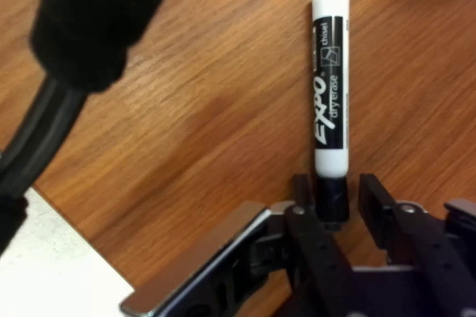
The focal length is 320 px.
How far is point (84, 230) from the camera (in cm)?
15.5
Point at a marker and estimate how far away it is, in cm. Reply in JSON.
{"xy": [330, 87], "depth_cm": 15.7}
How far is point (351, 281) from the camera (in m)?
0.081
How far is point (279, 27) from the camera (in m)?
0.165
